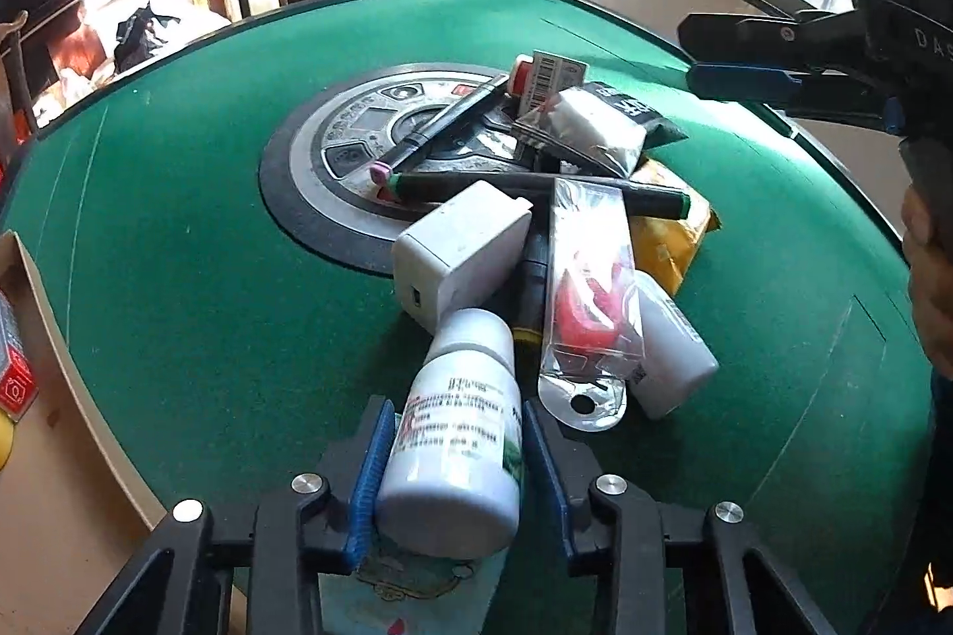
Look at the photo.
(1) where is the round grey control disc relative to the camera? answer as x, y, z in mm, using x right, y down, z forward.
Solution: [-70, -102, 227]
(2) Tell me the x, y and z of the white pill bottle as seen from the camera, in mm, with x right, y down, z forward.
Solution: [1, 27, 88]
